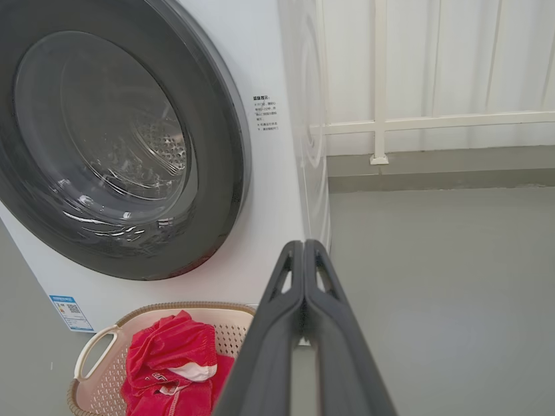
| measured depth of the white railing @ (x=500, y=117) | 1.110 m. |
| lens-to-spot at pixel (x=408, y=88) distance | 1.153 m. |
| the spot at pixel (x=502, y=68) farther than the spot at pixel (x=20, y=108) by | 0.569 m. |
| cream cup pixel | Not in this picture. |
